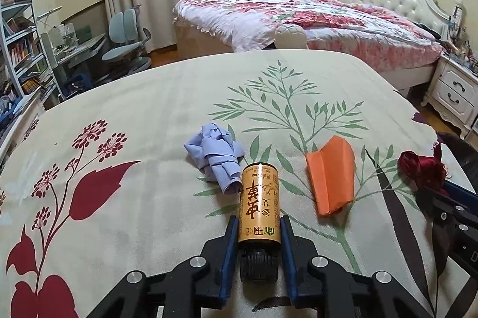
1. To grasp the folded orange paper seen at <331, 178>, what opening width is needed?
around 33 millimeters
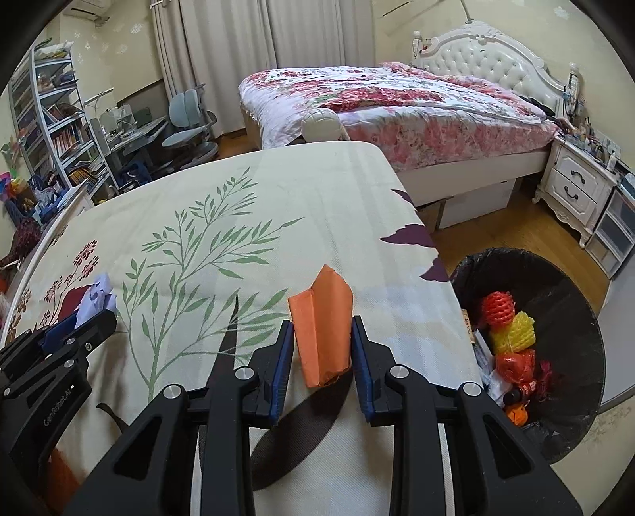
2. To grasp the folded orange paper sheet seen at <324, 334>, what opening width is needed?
around 28 millimeters
